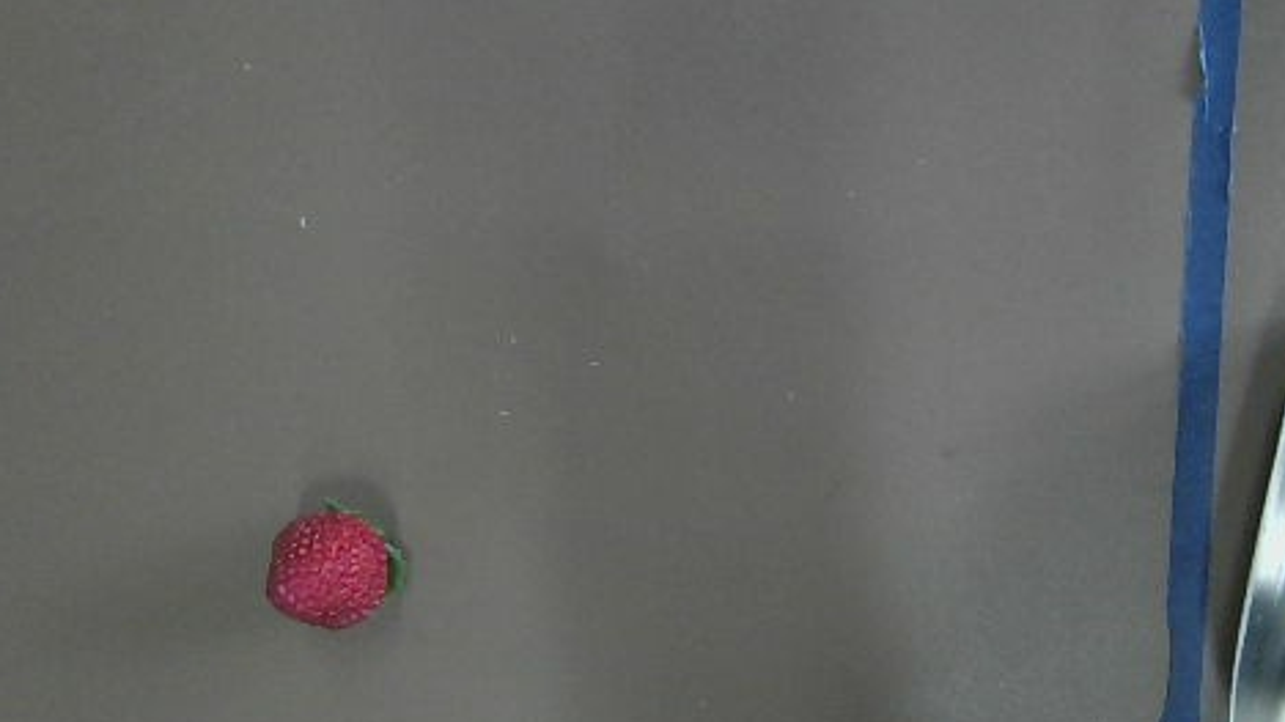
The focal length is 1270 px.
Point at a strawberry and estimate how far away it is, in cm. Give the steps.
Pixel: (336, 569)
Edges: (289, 615), (370, 522)
Span in pixels = √((370 - 289)² + (615 - 522)²) = 123 px
Physical span ≈ 3.1 cm
Distance from the camera = focal length · physical span / span in pixels = 1270 · 3.1 / 123 = 32.0 cm
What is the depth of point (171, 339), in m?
0.36
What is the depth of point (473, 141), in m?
0.34
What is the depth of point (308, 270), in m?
0.35
